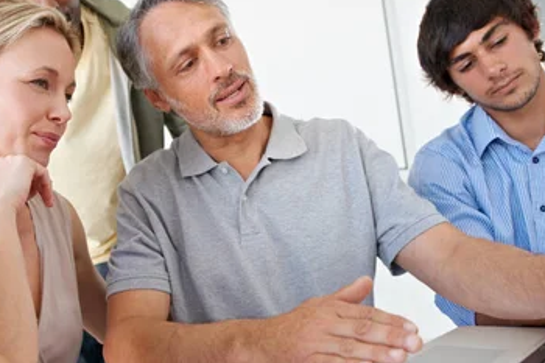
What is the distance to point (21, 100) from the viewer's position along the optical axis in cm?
124

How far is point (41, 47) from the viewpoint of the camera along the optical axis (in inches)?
50.2

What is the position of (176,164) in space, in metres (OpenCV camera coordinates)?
(-0.21, -0.04, 1.44)

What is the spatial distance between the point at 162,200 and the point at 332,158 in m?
0.36

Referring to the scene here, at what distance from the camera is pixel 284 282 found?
4.42 ft

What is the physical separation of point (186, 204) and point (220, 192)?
3.0 inches

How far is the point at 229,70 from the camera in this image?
1.48 m

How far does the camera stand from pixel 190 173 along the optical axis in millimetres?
1389

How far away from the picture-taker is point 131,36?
1566 mm

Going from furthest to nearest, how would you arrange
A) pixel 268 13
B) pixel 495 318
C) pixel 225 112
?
pixel 268 13 > pixel 225 112 > pixel 495 318

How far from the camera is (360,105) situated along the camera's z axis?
317 centimetres

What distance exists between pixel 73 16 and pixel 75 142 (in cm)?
37

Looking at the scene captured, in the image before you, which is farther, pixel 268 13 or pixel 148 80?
pixel 268 13

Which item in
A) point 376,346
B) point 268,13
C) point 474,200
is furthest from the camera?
point 268,13

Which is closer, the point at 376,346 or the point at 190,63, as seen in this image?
the point at 376,346

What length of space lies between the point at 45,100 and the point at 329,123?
0.60m

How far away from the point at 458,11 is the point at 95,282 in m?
1.31

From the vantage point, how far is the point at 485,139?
5.92 ft

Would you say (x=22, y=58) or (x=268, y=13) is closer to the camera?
(x=22, y=58)

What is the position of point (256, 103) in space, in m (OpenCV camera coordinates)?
(-0.04, -0.17, 1.45)

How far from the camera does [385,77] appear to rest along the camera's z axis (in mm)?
3218

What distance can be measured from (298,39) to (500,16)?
1185 millimetres

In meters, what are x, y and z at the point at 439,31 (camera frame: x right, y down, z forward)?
(0.49, -0.44, 2.05)
